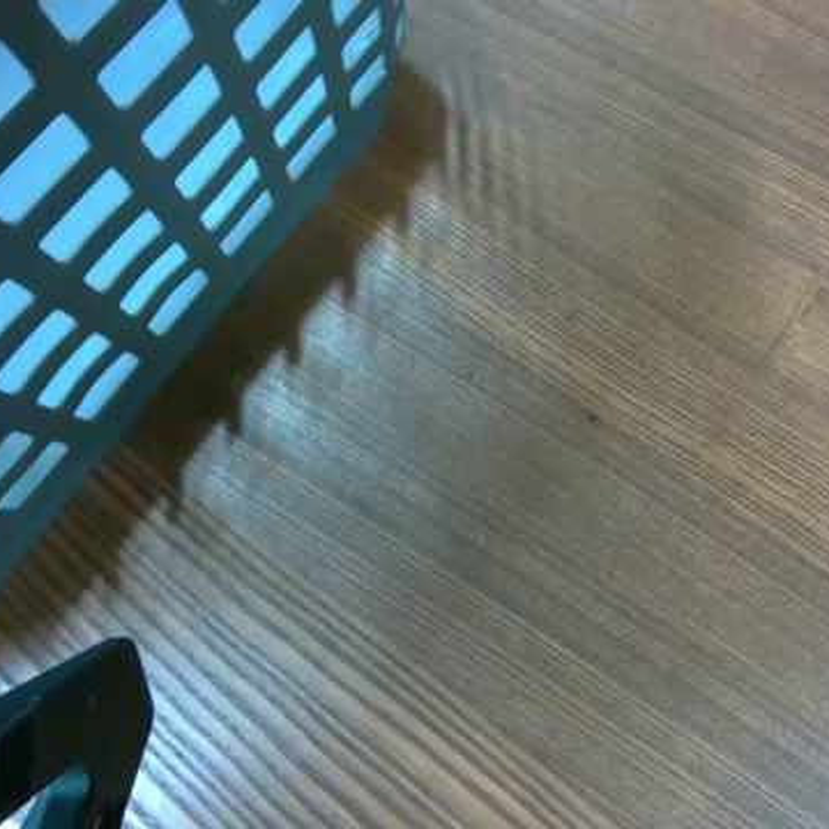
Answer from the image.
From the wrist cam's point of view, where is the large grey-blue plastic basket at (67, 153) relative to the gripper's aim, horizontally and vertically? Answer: 0.103 meters left and 0.052 meters up
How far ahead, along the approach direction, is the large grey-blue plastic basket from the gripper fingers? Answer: roughly 0.105 meters
